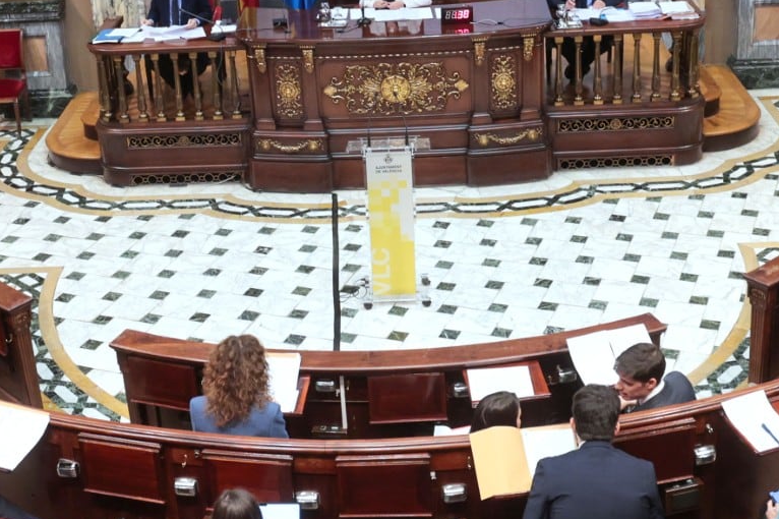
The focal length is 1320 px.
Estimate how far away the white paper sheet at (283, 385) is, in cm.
531.2
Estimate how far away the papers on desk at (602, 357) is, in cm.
526.6
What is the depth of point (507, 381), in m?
5.18
